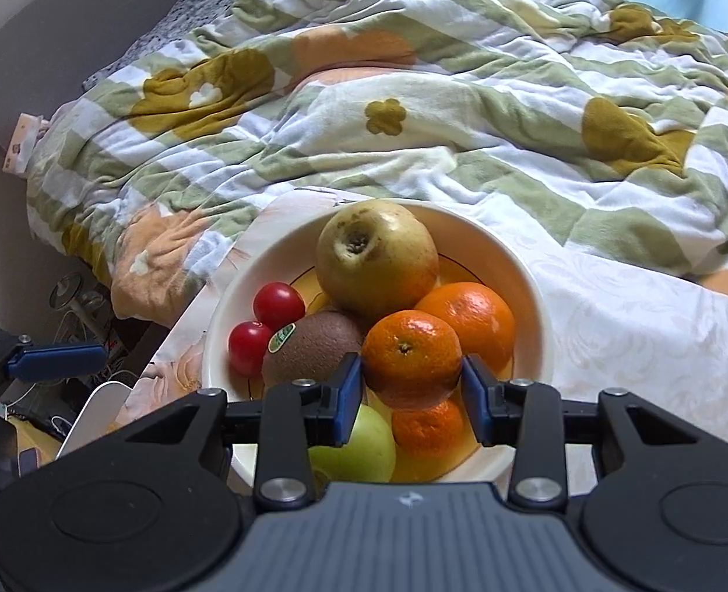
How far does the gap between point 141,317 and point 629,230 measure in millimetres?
699

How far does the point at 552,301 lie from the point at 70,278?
1.23 meters

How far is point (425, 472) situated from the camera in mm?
202

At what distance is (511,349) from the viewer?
20.9 cm

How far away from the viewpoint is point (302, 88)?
70.3 centimetres

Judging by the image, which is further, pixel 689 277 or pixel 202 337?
pixel 689 277

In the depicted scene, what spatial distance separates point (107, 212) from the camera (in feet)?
2.36

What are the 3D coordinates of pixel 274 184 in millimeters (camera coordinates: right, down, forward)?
(-138, -168, 642)

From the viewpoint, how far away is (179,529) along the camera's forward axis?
0.05 metres

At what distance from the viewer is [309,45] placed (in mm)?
713

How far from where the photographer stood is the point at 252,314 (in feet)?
0.89

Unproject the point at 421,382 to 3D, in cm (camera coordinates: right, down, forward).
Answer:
(1.7, 2.5, 12.5)

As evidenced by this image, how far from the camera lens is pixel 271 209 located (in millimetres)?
341

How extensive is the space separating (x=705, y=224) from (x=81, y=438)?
0.61 meters

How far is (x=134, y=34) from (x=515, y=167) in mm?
1080

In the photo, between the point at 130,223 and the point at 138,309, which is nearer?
the point at 138,309

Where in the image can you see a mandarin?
(410, 357)

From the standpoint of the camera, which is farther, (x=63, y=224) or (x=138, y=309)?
(x=63, y=224)
